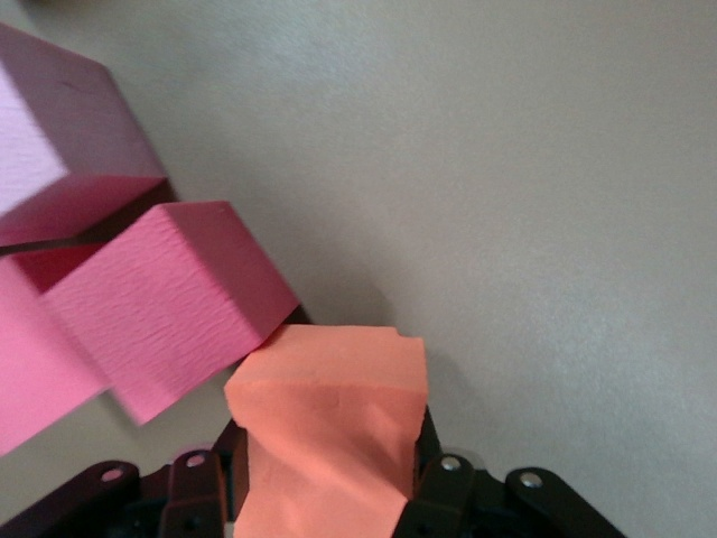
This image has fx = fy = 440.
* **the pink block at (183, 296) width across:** 79 millimetres.
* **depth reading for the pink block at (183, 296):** 153 millimetres.
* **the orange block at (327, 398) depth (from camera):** 128 millimetres.
